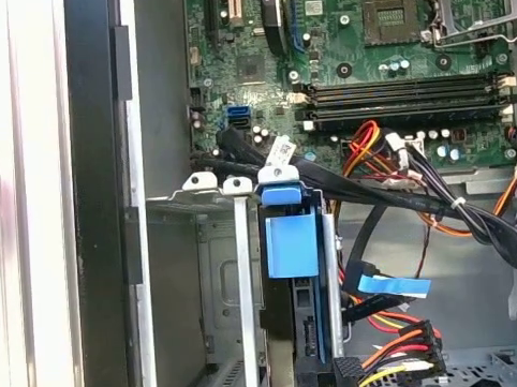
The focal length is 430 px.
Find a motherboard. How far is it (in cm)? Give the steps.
Position in the image: (311, 43)
Endpoints: (188, 61), (512, 61)
Apparent size = 512 - 188 = 324 px
Real size ≈ 24.4 cm
Distance from the camera = focal length * real size / apparent size = 430 * 24.4 / 324 = 32.4 cm
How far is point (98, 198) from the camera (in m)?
0.169
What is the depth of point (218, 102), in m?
0.326
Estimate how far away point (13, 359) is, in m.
0.350
